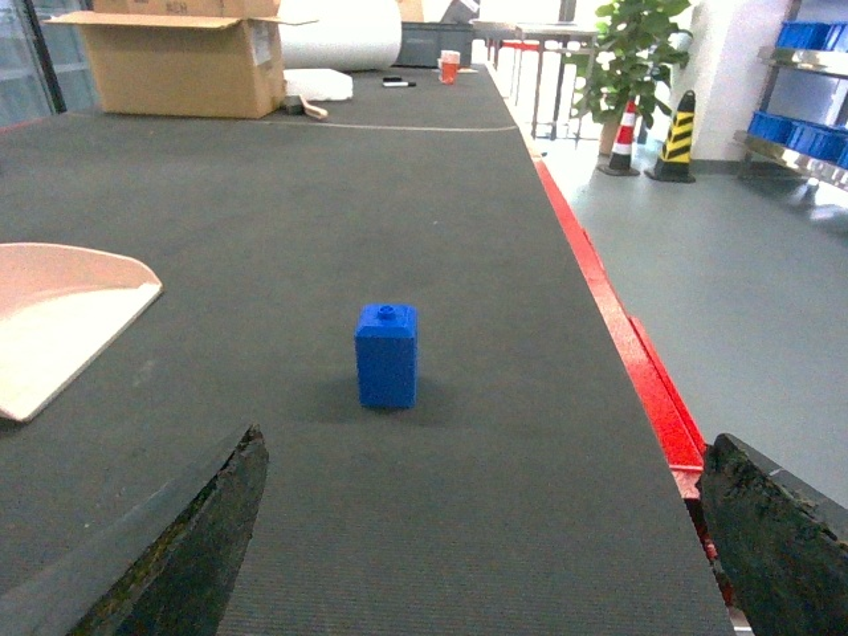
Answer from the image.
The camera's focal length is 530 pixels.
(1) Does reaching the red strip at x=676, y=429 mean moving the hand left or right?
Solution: Right
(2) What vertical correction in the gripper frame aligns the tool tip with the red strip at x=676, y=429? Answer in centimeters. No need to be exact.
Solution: 22 centimetres down
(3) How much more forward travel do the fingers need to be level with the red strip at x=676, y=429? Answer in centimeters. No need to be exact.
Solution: 26 centimetres
